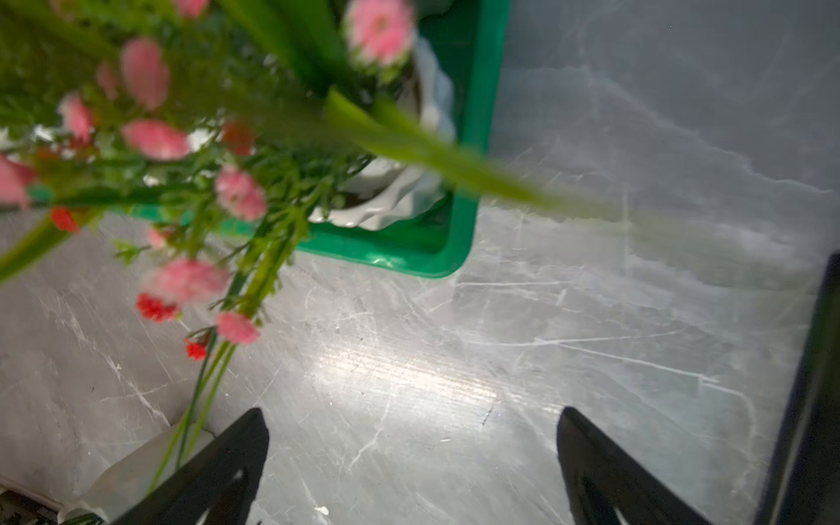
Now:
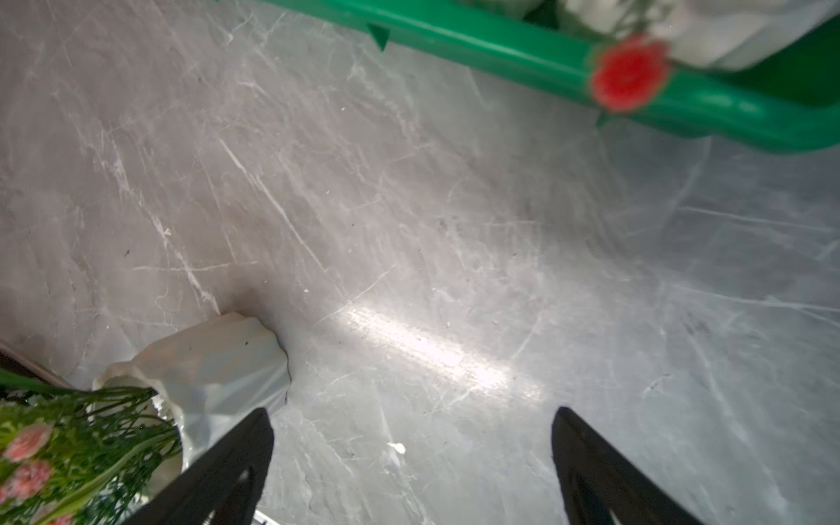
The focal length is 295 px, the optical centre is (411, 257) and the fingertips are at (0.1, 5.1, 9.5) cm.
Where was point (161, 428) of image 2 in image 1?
out of view
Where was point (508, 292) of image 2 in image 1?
[365, 368]
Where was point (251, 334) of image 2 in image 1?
[192, 440]
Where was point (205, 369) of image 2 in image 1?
[143, 485]
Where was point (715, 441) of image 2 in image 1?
[538, 456]
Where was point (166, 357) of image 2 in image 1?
[110, 484]
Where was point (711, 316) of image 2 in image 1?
[504, 361]
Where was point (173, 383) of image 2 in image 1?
[114, 506]
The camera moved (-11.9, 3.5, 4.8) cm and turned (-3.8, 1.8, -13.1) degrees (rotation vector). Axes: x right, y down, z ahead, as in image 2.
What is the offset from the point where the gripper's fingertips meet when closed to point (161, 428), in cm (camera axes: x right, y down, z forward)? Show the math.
Match in image 1: out of view, so can't triangulate
Estimated depth ≈ 16.9 cm
Right of the camera ≈ -14.4 cm
Down from the camera ≈ 9.2 cm
Offset = (right, down, depth) − fingertips = (-14.4, 9.2, 16.9) − (0.1, 5.1, 9.5) = (-14.5, 4.1, 7.4) cm
Between the fingers? no
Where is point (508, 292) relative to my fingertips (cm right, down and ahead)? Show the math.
Match in image 1: (365, 368)
Lens distortion: small
With the camera's turn undone = (365, 368) rotated by (3.8, -1.8, 13.1) degrees = (335, 333)
Shift in x = 335 − 508 = -173 px
Pixels from centre = 335 − 411 = -76 px
Depth = (focal length × move right − pixels from centre × move ahead) ÷ shift = (295 × (-11.9) − (-76) × 4.8) ÷ (-173) = (-3510.5 − (-364.8)) ÷ (-173) = -3145.7 ÷ (-173) = 18.2 cm
Right of the camera ≈ 6.0 cm
Down from the camera ≈ 2.0 cm
Offset = (right, down, depth) − fingertips = (6.0, 2.0, 18.2) − (0.1, 5.1, 9.5) = (5.9, -3.1, 8.7) cm
Between the fingers? no
